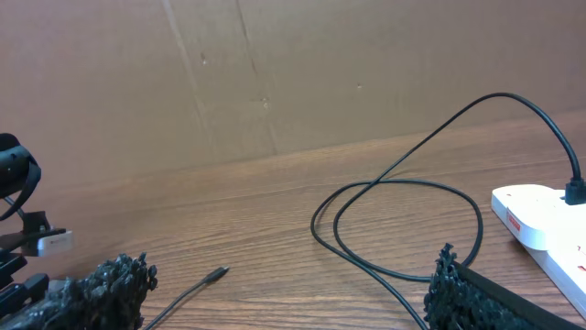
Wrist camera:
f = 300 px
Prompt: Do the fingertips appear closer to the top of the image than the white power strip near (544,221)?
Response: no

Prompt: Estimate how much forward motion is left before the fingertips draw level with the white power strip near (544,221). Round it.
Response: approximately 14 cm

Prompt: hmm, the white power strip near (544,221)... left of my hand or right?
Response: right

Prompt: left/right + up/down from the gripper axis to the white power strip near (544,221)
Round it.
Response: right by 22 cm and down by 8 cm

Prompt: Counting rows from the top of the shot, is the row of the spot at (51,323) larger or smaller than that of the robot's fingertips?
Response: larger

